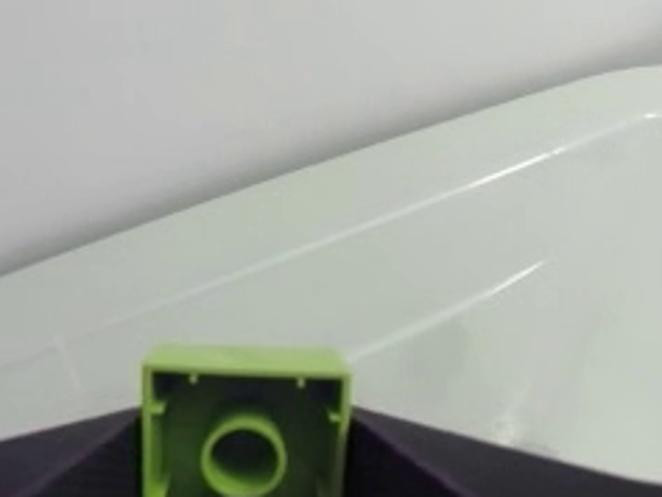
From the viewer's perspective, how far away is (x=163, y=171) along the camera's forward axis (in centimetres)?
41.3

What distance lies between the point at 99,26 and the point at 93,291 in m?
0.162

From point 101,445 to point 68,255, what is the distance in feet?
1.166

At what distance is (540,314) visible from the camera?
1.182 feet

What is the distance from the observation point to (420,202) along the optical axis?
428 millimetres

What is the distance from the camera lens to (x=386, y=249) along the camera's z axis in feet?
1.306

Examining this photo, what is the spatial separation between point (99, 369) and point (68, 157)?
0.135 m

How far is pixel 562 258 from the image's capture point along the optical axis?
392 millimetres

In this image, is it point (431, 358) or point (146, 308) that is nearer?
point (431, 358)

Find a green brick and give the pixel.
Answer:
(244, 425)

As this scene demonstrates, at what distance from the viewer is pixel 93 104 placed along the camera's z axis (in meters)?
0.355

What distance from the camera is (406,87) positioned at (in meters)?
0.473

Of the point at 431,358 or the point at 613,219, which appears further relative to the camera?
the point at 613,219

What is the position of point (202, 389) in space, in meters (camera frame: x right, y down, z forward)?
(-0.020, 0.023, 0.098)

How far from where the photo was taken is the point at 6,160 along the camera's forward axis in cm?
34.6

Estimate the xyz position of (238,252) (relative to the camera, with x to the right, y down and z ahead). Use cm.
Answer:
(-5.8, 0.3, 39.7)

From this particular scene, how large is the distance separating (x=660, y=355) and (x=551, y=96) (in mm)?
272

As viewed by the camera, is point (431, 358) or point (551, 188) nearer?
point (431, 358)
